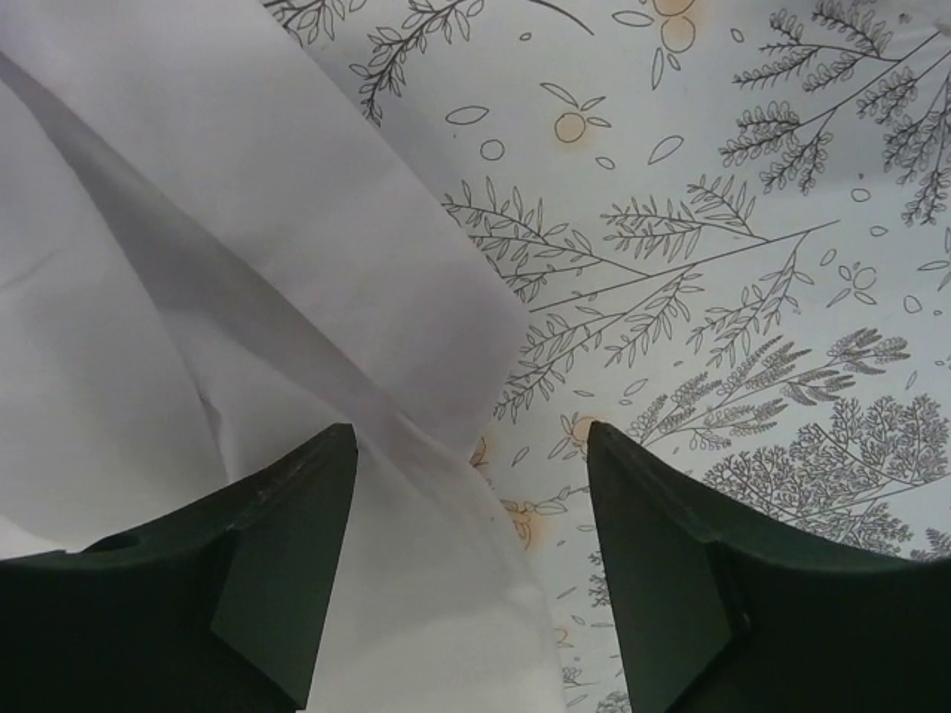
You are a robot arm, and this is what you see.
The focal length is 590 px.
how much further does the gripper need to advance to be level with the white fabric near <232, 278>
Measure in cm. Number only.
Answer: 3.2
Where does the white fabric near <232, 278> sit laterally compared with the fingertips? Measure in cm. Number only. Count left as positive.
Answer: 6.2
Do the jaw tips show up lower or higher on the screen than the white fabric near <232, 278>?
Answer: lower
